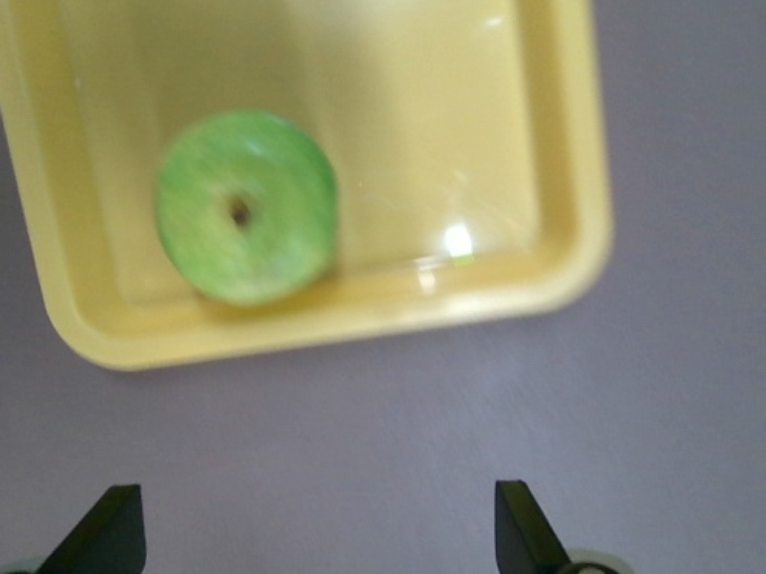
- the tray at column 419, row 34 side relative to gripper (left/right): right
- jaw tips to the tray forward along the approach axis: 14.1 cm
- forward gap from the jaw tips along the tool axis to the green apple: 7.6 cm
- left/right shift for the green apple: left 3.1 cm
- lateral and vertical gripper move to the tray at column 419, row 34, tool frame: right 4.1 cm, up 16.0 cm
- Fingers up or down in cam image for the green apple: up
